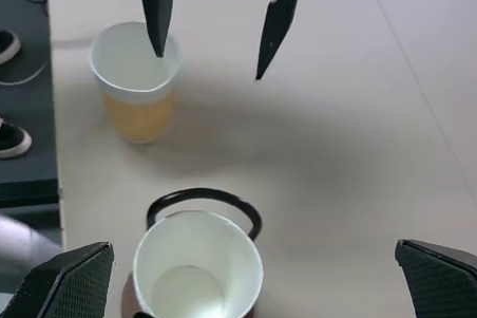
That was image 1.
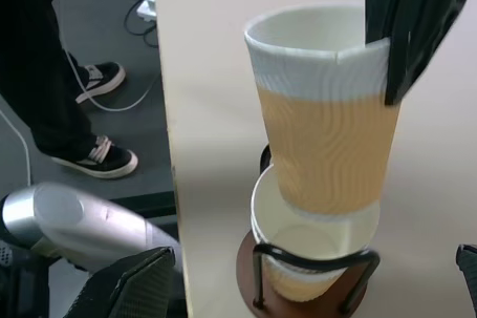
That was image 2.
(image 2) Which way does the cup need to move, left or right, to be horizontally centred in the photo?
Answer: left
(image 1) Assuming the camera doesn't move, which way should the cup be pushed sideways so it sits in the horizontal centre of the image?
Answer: right
